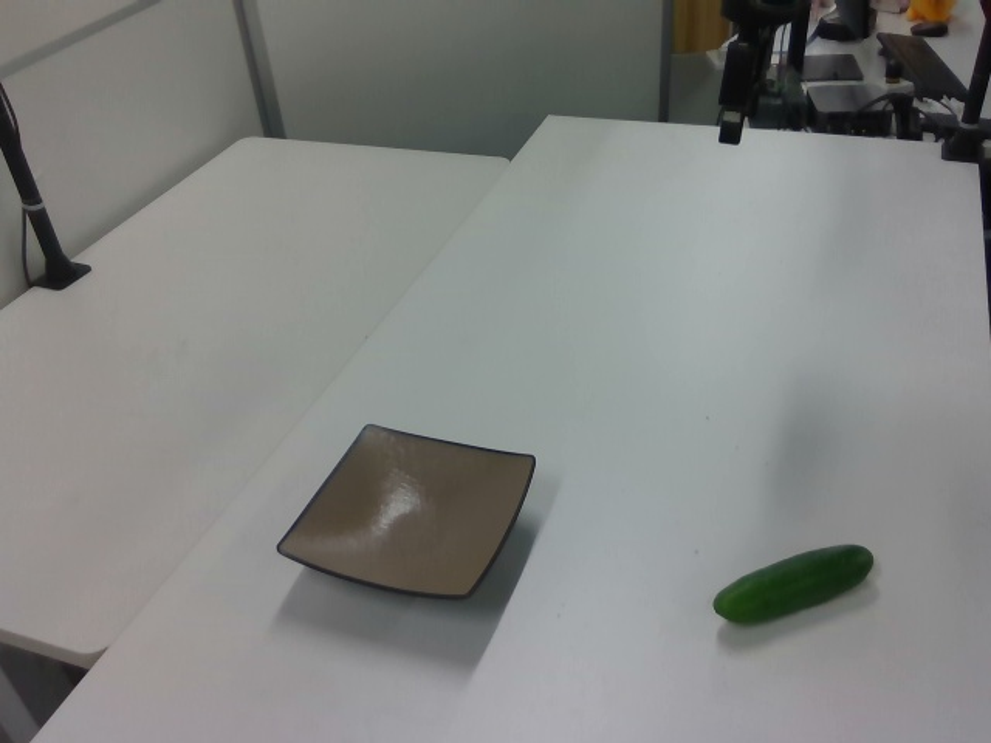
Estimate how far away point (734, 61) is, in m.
0.915
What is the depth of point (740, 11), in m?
0.921
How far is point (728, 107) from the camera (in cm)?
94.9
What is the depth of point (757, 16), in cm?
91.6
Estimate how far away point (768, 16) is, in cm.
91.6
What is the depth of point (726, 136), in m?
0.971
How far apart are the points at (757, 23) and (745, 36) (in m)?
0.016
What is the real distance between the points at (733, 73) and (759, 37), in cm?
4.9
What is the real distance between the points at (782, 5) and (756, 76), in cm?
6.9
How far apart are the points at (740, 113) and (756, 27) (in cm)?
8.3
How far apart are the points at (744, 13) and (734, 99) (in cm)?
8.2
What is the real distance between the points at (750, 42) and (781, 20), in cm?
3.4
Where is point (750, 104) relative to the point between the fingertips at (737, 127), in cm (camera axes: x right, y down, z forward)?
2.0, -3.2, 2.5
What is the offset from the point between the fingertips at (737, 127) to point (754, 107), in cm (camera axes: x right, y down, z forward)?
2.5, -2.9, 2.5
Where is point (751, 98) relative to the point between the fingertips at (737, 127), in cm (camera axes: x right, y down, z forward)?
2.1, -3.8, 2.1
